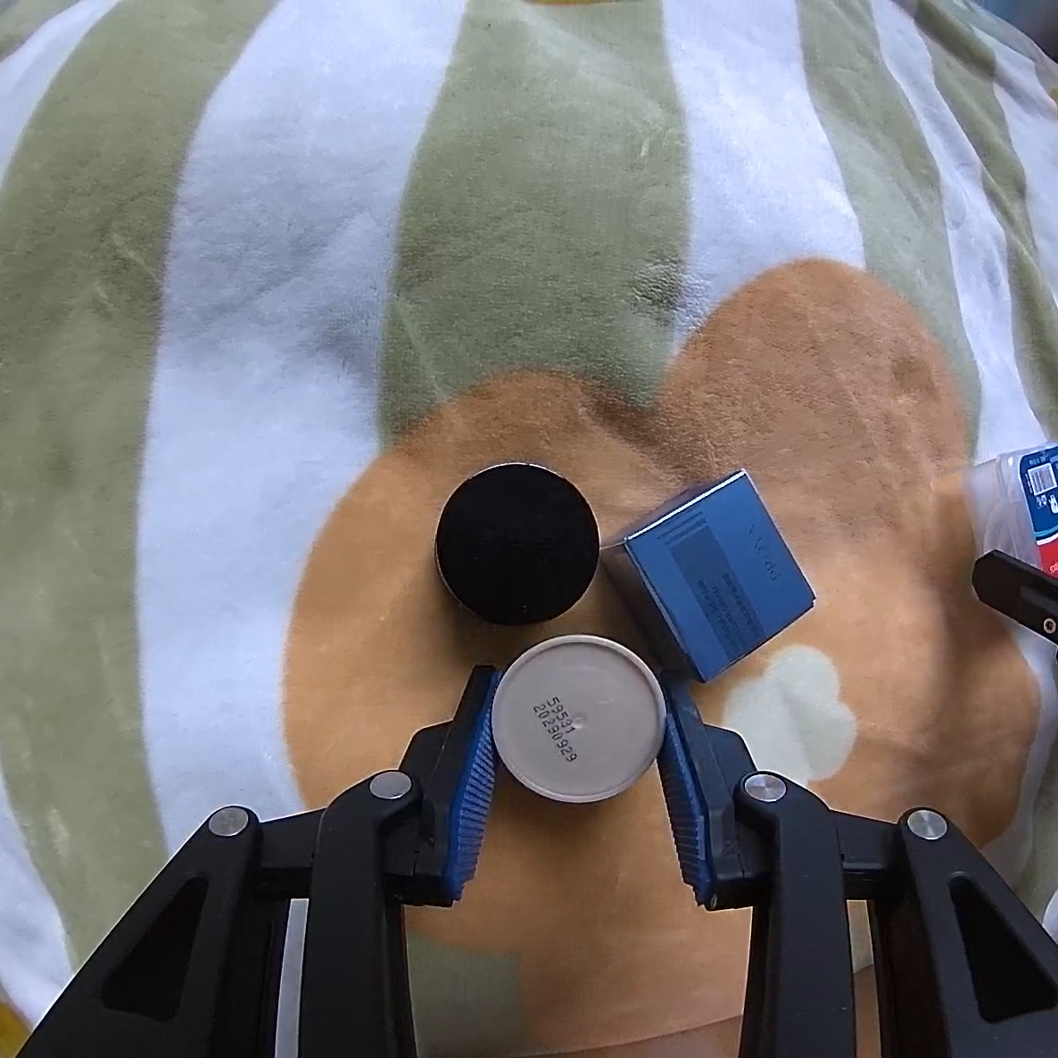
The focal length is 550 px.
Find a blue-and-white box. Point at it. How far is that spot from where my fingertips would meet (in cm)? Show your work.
Where the fingertips would meet: pixel (577, 695), depth: about 13.1 cm
Blue-and-white box: pixel (709, 577), depth: about 11.2 cm
Ahead = object depth - fingertip depth = 11.2 - 13.1 = -1.9 cm
Right of the fingertips: about 2.7 cm
Down from the fingertips: about -2.9 cm
Straight-line distance = sqrt(ahead^2 + right^2 + down^2) = sqrt((-1.9)^2 + 2.7^2 + (-2.9)^2) = 4.4 cm
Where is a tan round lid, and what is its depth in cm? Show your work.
Location: (580, 714)
Opposite edges: (492, 719), (665, 719)
Size in pixels = 665 - 492 = 173 px
Real size: about 3.3 cm
Depth = focal length * real size / size in pixels = 550 * 3.3 / 173 = 10.5 cm
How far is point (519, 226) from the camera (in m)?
0.118
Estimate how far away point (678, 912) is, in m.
0.137
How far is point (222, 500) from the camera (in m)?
0.112
